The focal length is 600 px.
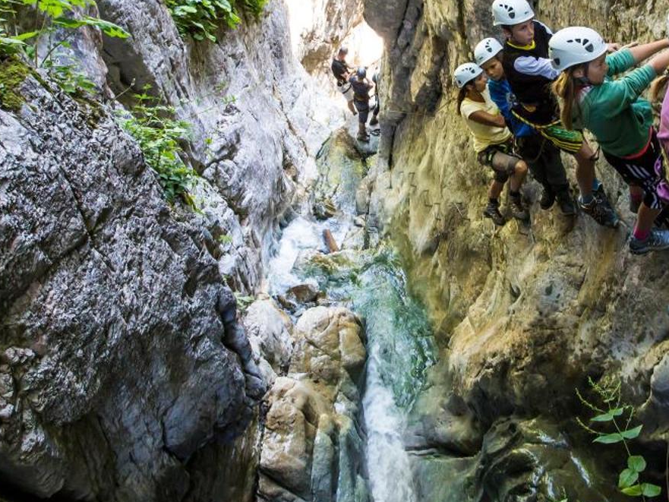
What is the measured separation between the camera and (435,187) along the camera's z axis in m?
11.2

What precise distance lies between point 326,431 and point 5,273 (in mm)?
5677

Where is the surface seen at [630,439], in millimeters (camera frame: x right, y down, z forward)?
(2762, 1696, 5610)

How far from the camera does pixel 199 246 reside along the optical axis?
5908mm

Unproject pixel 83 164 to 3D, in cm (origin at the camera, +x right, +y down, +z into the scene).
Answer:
(-178, -67, 455)

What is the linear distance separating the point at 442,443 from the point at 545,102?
517cm

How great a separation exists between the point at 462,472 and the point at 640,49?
19.1 ft

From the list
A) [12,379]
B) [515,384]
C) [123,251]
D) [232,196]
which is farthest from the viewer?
[232,196]

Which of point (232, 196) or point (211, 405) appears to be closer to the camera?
point (211, 405)

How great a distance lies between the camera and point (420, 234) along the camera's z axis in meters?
11.8

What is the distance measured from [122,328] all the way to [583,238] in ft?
14.7

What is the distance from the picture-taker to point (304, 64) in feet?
68.9

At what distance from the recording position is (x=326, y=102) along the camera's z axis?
22689mm

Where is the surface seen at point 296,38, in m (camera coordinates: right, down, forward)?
(-1.22, -7.23, 19.61)

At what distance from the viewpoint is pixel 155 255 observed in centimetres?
526

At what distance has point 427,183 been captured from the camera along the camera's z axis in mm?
11759

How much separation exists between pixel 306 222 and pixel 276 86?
339 centimetres

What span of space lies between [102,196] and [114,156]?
0.39 meters

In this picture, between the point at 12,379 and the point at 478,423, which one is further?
the point at 478,423

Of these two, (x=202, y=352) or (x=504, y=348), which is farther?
(x=504, y=348)

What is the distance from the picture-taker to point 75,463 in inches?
182

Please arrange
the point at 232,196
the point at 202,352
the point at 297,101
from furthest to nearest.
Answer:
the point at 297,101 > the point at 232,196 > the point at 202,352

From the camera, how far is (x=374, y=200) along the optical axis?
15.6 m
